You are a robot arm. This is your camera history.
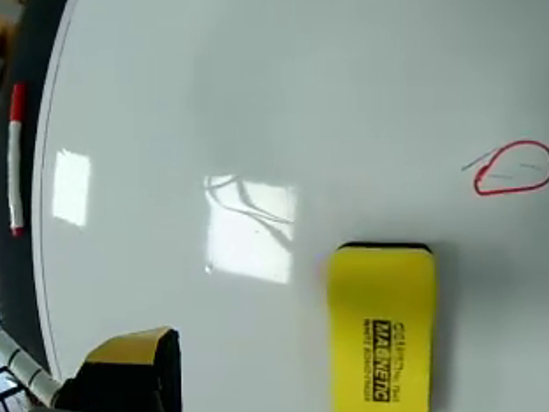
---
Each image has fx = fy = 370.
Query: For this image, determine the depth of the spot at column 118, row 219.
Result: Seen from the camera, the spot at column 118, row 219 lies at a depth of 246 millimetres.
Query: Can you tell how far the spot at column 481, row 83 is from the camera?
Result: Seen from the camera, the spot at column 481, row 83 lies at a depth of 157 millimetres.
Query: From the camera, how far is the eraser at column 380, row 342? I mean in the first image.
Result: Along the camera's viewing axis, the eraser at column 380, row 342 is 156 millimetres out.
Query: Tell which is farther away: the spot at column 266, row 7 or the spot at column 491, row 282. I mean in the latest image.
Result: Checking the spot at column 266, row 7 against the spot at column 491, row 282, the farther from the camera turns out to be the spot at column 266, row 7.
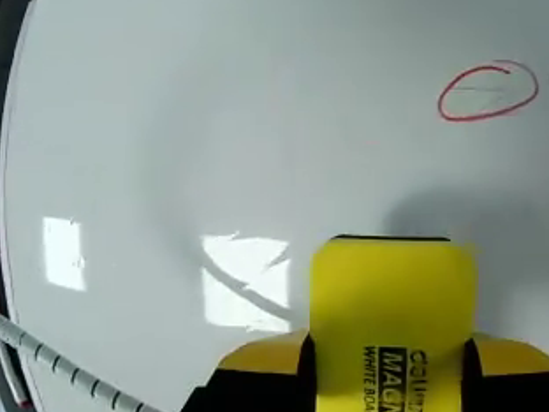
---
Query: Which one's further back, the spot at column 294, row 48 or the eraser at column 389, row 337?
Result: Of the spot at column 294, row 48 and the eraser at column 389, row 337, the one sitting further away is the spot at column 294, row 48.
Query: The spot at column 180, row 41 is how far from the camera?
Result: The distance between the camera and the spot at column 180, row 41 comes out to 200 millimetres.
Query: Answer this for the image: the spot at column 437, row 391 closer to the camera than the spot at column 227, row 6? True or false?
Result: True.
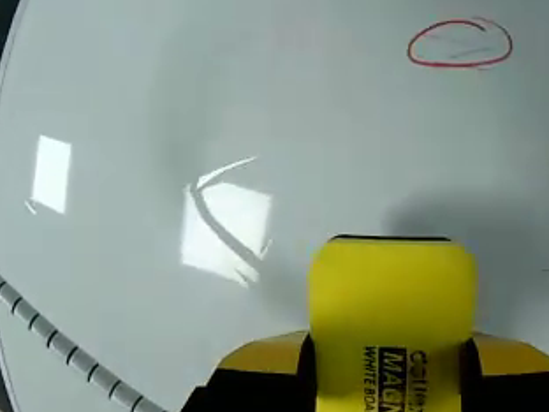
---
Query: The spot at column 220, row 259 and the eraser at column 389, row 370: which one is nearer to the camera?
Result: Of the spot at column 220, row 259 and the eraser at column 389, row 370, the camera is closer to the eraser at column 389, row 370.
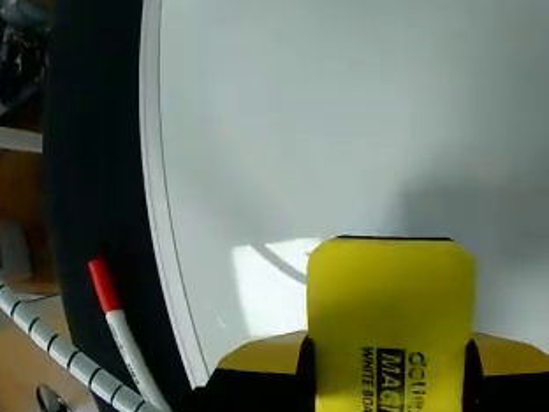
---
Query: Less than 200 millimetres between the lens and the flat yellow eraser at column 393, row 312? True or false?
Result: True.
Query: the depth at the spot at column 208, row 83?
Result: Relative to the camera, the spot at column 208, row 83 sits at a depth of 215 millimetres.
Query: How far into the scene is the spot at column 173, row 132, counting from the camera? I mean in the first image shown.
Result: The distance from the camera to the spot at column 173, row 132 is 225 millimetres.
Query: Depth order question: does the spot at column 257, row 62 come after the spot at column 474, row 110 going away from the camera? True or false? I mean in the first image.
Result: True.
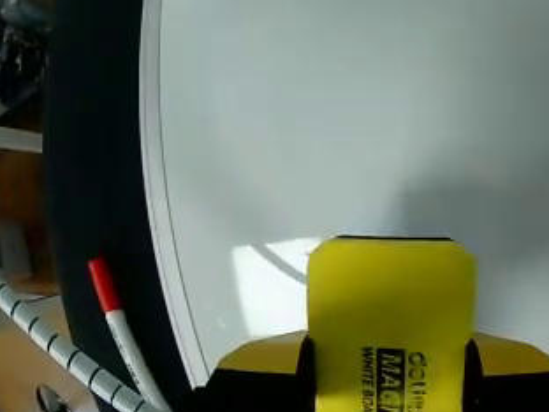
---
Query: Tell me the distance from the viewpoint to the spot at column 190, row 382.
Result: Looking through the camera, the spot at column 190, row 382 is about 229 millimetres away.
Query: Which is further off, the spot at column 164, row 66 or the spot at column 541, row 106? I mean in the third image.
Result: Between the spot at column 164, row 66 and the spot at column 541, row 106, the one lying at greater depth is the spot at column 164, row 66.
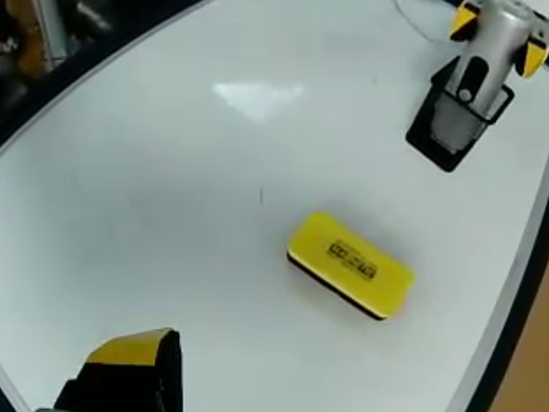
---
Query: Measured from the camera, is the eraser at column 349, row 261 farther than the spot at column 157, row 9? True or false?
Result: False.
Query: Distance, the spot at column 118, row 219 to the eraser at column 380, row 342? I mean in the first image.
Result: The distance separating the spot at column 118, row 219 and the eraser at column 380, row 342 is roughly 188 millimetres.
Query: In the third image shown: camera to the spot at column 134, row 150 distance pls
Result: From where the picture was taken, the spot at column 134, row 150 is about 207 millimetres away.
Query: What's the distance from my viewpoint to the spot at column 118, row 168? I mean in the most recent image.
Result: The spot at column 118, row 168 appears at a camera distance of 383 millimetres.
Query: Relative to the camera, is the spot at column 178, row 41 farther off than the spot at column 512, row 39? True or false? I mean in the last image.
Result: True.
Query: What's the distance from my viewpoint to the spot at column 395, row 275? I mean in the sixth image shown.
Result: The estimated depth of the spot at column 395, row 275 from the camera is 300 millimetres.
